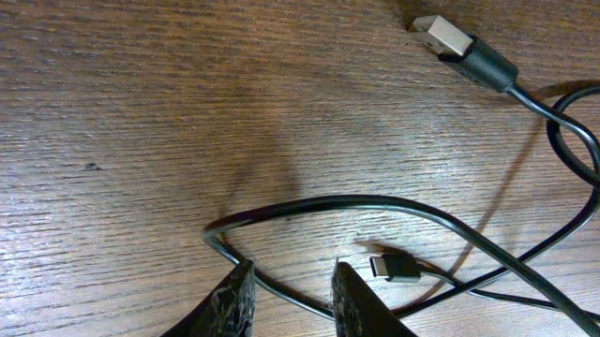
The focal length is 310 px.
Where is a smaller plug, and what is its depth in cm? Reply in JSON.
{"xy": [395, 267], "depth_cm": 12.3}
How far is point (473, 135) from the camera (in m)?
0.108
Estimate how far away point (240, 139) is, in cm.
9.0
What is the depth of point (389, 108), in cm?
9.6
